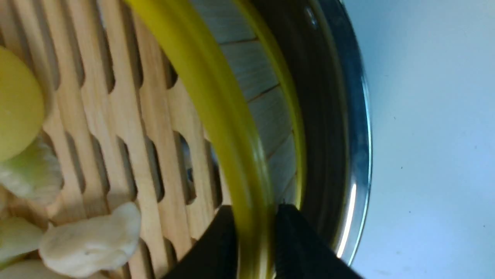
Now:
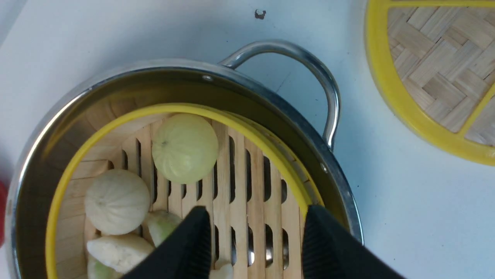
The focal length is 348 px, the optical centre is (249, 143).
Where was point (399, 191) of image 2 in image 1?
[423, 68]
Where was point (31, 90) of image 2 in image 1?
out of view
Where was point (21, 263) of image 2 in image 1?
out of view
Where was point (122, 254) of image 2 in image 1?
out of view
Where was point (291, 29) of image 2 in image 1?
out of view
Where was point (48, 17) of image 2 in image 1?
out of view
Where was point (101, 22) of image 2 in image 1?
out of view
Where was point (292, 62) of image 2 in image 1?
out of view
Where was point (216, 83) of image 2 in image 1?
out of view
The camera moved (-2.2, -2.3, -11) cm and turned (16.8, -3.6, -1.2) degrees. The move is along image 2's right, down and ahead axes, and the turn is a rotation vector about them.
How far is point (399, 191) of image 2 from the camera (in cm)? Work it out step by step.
Same point in image 1: (423, 68)
Lens distortion: small
Corrected for the turn = (423, 68) rotated by (-16.8, 3.6, 1.2) degrees = (448, 174)
Parallax in x = 448 − 399 = 49 px
Pixels from centre = 448 − 249 = 199 px
Depth = (focal length × move right − pixels from centre × move ahead) ÷ parallax = (348 × (-2.2) − 199 × (-11)) ÷ 49 = (-765.6 − (-2189)) ÷ 49 = 1423.4 ÷ 49 = 29.0 cm
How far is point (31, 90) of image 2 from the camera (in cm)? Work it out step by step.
Same point in image 1: out of view, so can't triangulate
Depth ≈ 35.6 cm
